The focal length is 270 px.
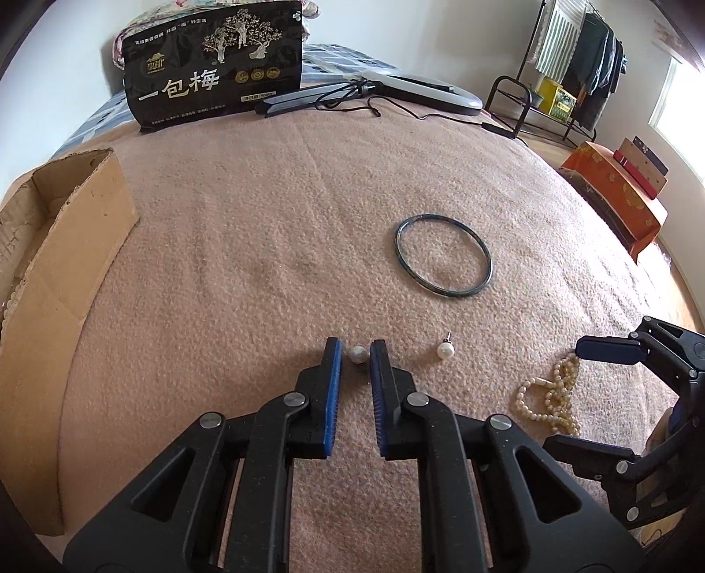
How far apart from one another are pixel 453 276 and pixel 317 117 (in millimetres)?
253

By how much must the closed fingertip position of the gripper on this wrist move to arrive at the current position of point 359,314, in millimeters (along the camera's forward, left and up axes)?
(9, -3, 16)

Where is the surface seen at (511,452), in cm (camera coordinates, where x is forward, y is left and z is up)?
(5.1, -4.1, -4.5)

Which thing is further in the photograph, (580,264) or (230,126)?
(230,126)

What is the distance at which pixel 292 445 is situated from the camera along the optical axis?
65mm

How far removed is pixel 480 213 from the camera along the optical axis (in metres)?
0.211

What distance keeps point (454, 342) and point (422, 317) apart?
2.3 cm

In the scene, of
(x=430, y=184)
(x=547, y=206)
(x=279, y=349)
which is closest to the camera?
(x=279, y=349)

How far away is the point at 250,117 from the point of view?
0.905 feet

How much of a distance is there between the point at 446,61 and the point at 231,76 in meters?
1.806

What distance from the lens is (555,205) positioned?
25.7cm

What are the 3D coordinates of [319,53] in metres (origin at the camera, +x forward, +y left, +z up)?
(0.784, 0.132, 0.871)

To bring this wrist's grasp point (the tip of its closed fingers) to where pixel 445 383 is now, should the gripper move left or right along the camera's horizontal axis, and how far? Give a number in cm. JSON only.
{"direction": "right", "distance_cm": 4.6}

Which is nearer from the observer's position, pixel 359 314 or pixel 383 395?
pixel 383 395

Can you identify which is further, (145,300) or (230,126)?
(230,126)

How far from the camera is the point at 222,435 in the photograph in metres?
0.060

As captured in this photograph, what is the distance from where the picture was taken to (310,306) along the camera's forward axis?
139 millimetres

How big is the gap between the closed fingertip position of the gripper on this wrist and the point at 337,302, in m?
0.026

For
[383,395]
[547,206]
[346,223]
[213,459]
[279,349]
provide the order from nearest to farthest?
[213,459] < [383,395] < [279,349] < [346,223] < [547,206]

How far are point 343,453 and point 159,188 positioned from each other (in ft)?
0.781

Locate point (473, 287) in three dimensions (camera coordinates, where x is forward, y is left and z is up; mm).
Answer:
(161, -76, -6)

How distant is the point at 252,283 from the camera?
0.467 ft

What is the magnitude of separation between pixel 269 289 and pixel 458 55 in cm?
206.6

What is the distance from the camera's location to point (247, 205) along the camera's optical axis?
0.585 feet

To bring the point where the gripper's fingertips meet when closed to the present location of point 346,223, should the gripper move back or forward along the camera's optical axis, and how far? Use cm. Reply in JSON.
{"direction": "forward", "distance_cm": 4.9}

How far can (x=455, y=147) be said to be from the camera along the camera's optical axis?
291 mm

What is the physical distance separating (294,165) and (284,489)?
22.4 centimetres
